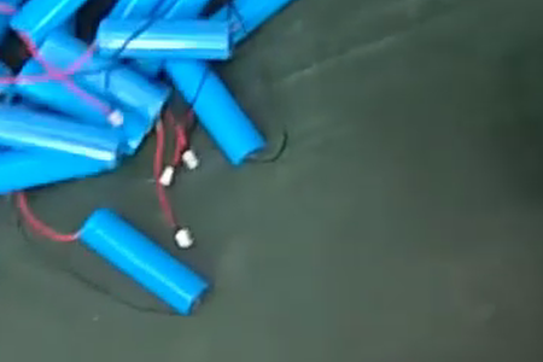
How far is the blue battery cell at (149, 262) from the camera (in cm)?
33.2
